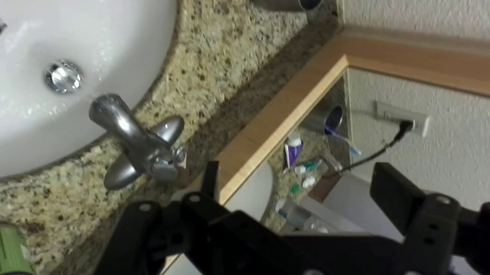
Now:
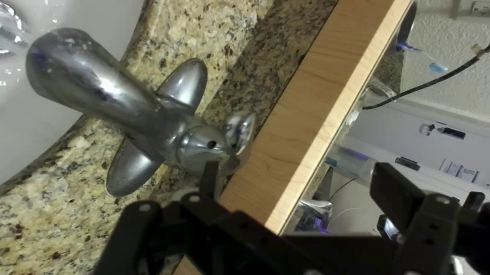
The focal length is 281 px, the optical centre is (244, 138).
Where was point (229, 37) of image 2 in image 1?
[203, 106]
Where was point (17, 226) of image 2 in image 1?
[48, 189]
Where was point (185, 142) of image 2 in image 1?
[157, 160]
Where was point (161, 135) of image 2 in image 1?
[145, 153]
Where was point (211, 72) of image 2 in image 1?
[187, 125]
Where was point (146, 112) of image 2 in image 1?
[138, 138]
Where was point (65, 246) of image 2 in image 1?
[67, 213]
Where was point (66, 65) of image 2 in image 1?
[107, 109]
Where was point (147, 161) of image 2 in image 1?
[133, 170]
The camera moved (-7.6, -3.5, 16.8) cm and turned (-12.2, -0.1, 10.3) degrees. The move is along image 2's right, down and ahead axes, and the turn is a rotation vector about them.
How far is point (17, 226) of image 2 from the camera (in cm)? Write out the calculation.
In image 1: (48, 189)
Lens distortion: small
Without the rotation = (48, 189) rotated by (12.2, 0.1, -10.3) degrees = (61, 162)
Disparity in y = 162 - 226 = -64 px
Pixels from centre = 162 - 138 = 24 px
Depth = (focal length * move down - pixels from centre * move ahead) / disparity = (281 * (-3.5) - 24 * 16.8) / (-64) = (-983.5 - 403.2) / (-64) = -1386.7 / (-64) = 21.7 cm
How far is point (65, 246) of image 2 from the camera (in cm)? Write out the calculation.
In image 1: (67, 213)
Lens distortion: small
Without the rotation = (67, 213) rotated by (12.2, 0.1, -10.3) degrees = (86, 180)
Disparity in y = 180 - 246 = -66 px
Pixels from centre = 180 - 138 = 42 px
Depth = (focal length * move down - pixels from centre * move ahead) / disparity = (281 * (-3.5) - 42 * 16.8) / (-66) = (-983.5 - 705.6) / (-66) = -1689.1 / (-66) = 25.6 cm
